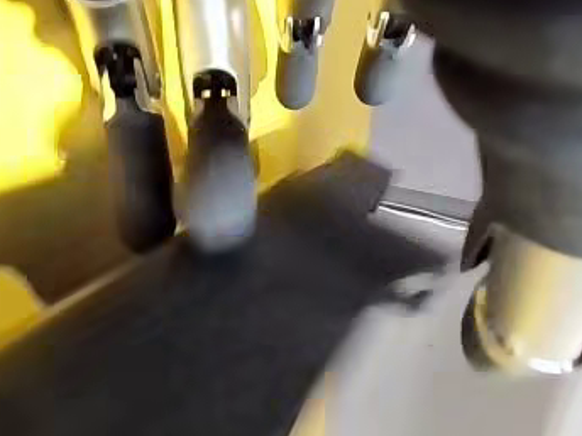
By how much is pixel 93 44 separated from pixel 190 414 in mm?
76

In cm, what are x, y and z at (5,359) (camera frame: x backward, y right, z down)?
(-8.3, -4.6, 2.3)

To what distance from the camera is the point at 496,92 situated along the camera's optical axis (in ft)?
0.221

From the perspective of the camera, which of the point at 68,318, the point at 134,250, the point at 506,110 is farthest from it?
the point at 134,250

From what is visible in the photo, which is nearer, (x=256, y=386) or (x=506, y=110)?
(x=506, y=110)

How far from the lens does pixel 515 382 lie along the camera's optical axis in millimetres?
709

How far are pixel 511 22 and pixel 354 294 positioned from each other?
0.080 metres

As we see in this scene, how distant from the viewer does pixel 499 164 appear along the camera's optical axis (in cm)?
7.6

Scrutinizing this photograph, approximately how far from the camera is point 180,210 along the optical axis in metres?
0.111

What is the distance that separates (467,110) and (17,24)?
87 mm

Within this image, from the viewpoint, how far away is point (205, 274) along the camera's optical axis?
11.3 cm

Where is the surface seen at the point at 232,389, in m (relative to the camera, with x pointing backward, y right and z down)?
(-0.096, -0.011, 0.032)

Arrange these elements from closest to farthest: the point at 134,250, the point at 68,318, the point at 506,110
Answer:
the point at 506,110, the point at 68,318, the point at 134,250

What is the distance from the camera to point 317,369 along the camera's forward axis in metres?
0.106

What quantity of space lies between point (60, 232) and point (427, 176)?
1.934 feet

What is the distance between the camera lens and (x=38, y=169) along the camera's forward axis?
0.363 ft

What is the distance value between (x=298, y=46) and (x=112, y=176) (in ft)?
0.209

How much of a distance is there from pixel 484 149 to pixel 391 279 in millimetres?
63

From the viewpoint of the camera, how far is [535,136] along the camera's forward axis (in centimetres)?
6.6

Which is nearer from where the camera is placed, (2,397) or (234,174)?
(2,397)

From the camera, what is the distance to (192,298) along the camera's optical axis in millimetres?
108

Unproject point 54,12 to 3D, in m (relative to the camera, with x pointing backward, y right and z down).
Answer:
(-0.109, -0.050, -0.044)
